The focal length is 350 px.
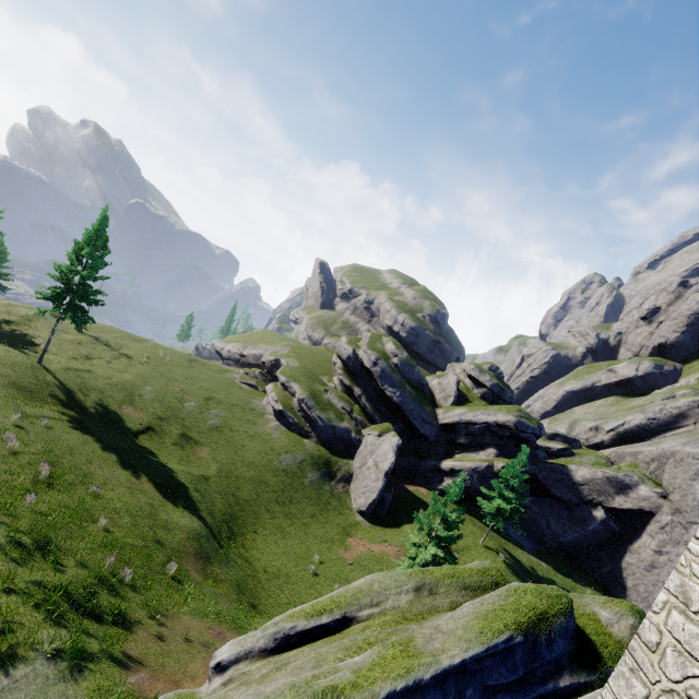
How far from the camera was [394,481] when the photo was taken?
42719 mm

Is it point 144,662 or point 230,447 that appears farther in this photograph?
point 230,447

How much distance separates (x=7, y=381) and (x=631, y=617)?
38.0 metres

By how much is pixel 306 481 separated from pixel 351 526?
655 centimetres

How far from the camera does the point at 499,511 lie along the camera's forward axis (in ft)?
112

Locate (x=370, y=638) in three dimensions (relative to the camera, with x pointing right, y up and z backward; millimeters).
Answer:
(438, -5934, -7180)

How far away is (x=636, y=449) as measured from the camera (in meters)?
42.0

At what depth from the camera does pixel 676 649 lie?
327 centimetres

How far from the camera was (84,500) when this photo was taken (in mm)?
19781

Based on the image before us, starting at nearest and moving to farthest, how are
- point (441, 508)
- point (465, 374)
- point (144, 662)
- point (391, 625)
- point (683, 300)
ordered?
point (391, 625) < point (144, 662) < point (441, 508) < point (465, 374) < point (683, 300)

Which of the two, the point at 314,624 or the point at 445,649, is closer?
the point at 445,649

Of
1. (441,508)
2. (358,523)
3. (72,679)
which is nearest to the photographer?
(72,679)

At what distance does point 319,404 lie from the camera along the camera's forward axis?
1778 inches

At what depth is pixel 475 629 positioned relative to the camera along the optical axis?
6.57 metres

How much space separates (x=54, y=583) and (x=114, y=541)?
6199 millimetres

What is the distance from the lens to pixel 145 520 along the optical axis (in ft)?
71.7

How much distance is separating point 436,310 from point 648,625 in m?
72.1

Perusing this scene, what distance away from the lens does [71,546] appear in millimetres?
16016

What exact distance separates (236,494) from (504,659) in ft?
97.3

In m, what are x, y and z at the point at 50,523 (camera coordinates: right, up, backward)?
(-14.21, -8.29, -16.62)

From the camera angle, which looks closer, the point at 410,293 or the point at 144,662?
the point at 144,662

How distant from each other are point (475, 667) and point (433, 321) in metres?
69.4

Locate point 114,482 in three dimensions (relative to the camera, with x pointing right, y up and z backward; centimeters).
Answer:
(-1594, -899, -2367)
